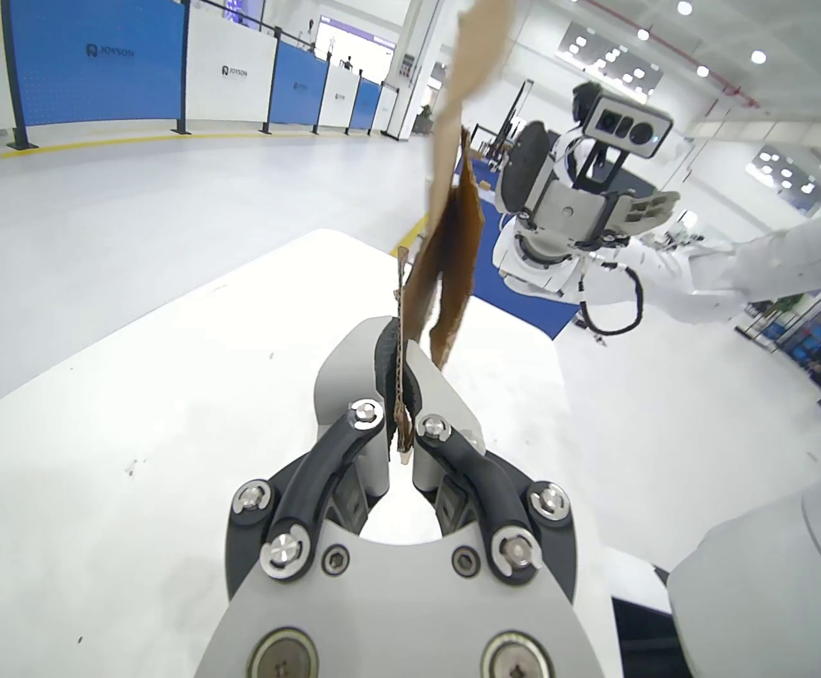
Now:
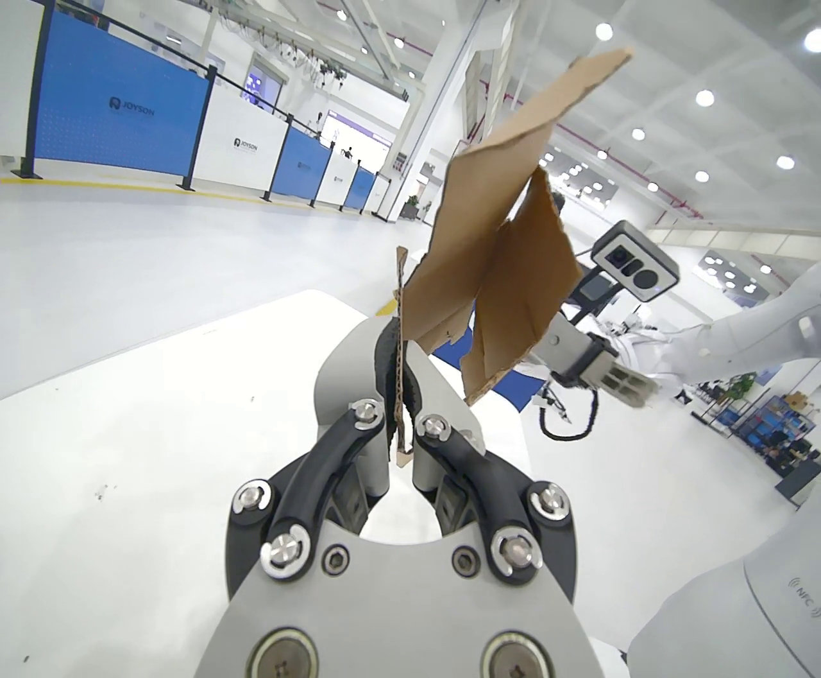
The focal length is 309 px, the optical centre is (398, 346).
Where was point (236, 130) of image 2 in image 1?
[223, 56]
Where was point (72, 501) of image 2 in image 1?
[103, 480]
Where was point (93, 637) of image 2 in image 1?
[139, 611]
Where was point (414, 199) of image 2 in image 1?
[427, 109]
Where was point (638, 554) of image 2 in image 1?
[671, 470]
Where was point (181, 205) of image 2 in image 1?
[179, 151]
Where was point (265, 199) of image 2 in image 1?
[265, 131]
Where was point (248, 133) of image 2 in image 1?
[235, 57]
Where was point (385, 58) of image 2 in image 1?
out of view
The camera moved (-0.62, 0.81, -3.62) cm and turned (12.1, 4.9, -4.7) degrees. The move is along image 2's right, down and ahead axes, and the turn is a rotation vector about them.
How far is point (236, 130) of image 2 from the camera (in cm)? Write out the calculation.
Same point in image 1: (223, 56)
Lens distortion: too large to triangulate
Depth by eye ≈ 314.6 cm
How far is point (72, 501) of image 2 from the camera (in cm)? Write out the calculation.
Same point in image 1: (103, 480)
Lens distortion: too large to triangulate
Depth by eye ≈ 21.3 cm
